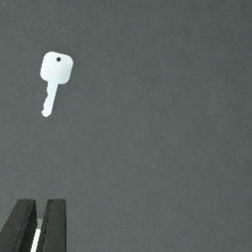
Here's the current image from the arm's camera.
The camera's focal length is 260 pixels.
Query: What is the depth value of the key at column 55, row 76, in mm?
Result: 209mm
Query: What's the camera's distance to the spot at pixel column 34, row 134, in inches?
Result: 8.6in
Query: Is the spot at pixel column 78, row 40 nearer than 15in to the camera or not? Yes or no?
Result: yes
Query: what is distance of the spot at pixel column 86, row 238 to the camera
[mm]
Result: 253mm
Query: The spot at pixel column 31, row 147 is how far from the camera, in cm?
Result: 22.2cm
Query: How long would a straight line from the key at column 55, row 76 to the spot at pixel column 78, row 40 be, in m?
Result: 0.037m
